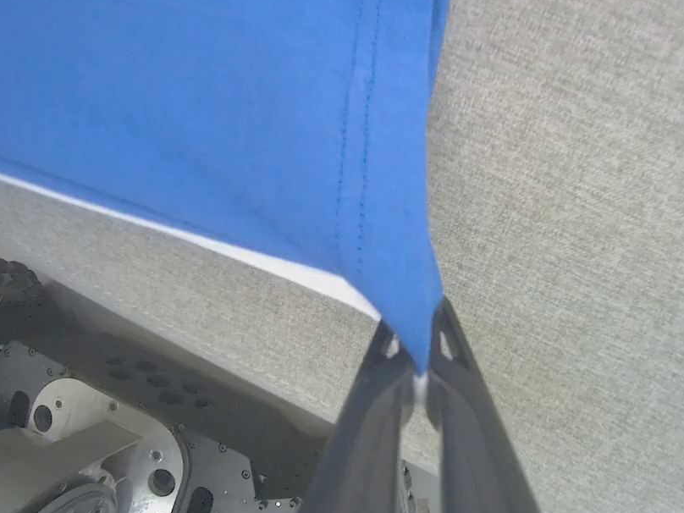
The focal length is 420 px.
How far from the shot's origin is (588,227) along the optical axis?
0.124 m

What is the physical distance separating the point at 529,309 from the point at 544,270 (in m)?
0.014

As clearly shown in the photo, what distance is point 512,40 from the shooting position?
12.3 cm

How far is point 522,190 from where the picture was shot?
13.0cm

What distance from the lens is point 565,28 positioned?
0.118m

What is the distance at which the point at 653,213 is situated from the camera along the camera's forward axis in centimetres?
11.6

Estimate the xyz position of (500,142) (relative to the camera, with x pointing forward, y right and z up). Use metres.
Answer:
(0.130, 0.052, 0.037)

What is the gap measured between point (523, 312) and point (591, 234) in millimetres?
34

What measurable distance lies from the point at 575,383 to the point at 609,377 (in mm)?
11

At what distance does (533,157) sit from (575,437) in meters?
0.096

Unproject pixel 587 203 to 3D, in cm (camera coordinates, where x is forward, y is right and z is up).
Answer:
(12.4, 7.9, 1.7)

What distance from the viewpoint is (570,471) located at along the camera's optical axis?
132 mm

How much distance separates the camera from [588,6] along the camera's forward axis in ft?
0.380

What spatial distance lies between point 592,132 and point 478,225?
0.045 metres

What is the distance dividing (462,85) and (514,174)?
3.3 centimetres

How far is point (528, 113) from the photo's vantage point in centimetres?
12.6

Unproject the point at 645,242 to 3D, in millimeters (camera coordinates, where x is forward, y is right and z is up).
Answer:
(118, 95, 5)

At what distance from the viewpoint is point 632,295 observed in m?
0.121
